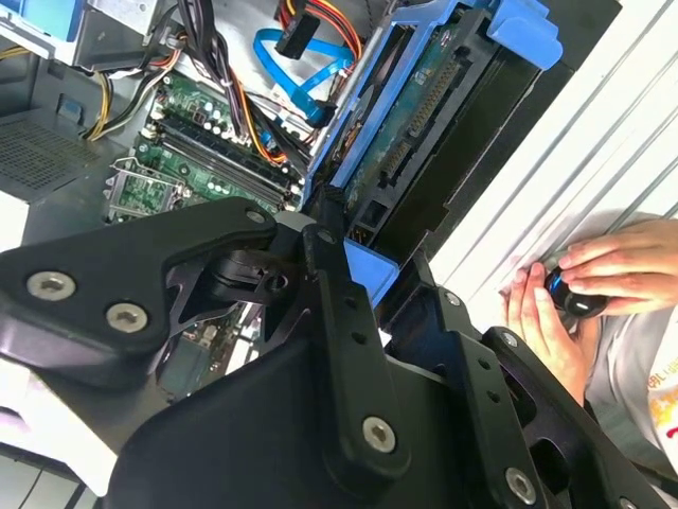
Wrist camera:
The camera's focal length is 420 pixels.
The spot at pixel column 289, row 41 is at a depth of 0.216 m.
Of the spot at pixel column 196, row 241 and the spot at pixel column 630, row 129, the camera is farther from the spot at pixel column 630, row 129.
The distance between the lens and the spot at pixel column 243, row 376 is 0.070 m.
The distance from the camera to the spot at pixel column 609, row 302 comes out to 0.443 m.
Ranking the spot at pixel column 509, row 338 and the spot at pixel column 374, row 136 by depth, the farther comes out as the spot at pixel column 374, row 136.
